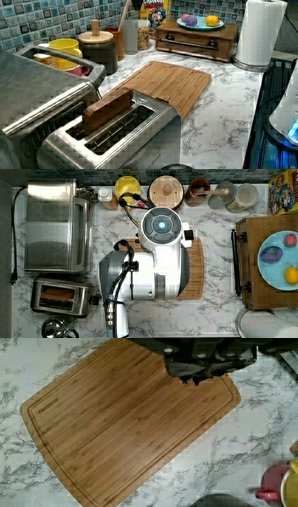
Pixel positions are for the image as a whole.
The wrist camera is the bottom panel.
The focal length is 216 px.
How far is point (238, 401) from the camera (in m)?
0.473
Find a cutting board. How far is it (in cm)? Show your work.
Location: (123, 429)
Edge pixels: (86, 357), (170, 460)
Apparent span = √((170 − 86)² + (460 − 357)²) = 133 px
True span ≈ 29.2 cm
Depth = focal length × true span / apparent span = 216 × 29.2 / 133 = 47.4 cm
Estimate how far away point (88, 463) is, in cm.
44.7
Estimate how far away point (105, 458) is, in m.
0.449
